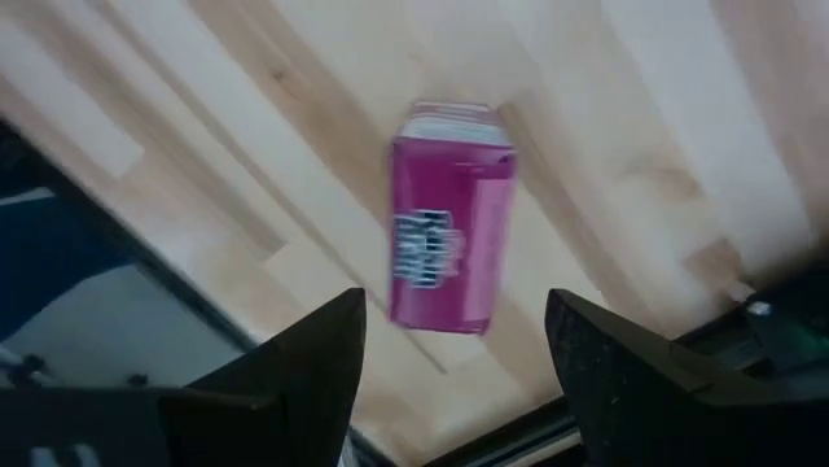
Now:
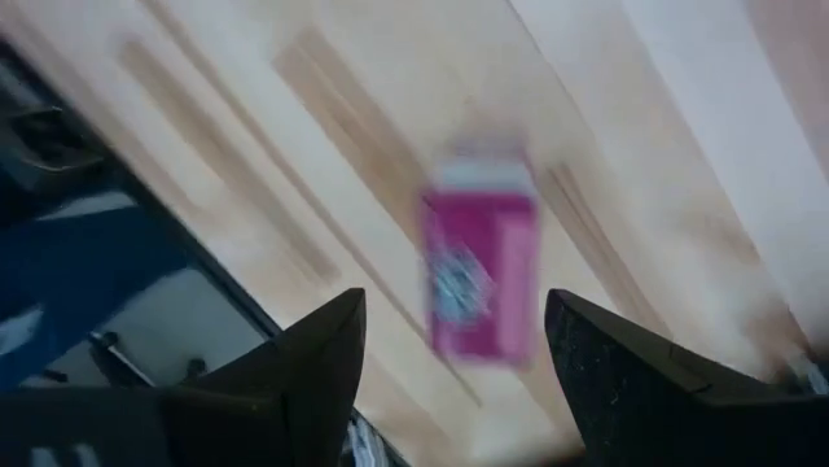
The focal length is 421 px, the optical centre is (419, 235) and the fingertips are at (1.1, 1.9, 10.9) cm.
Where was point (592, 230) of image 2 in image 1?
[545, 175]
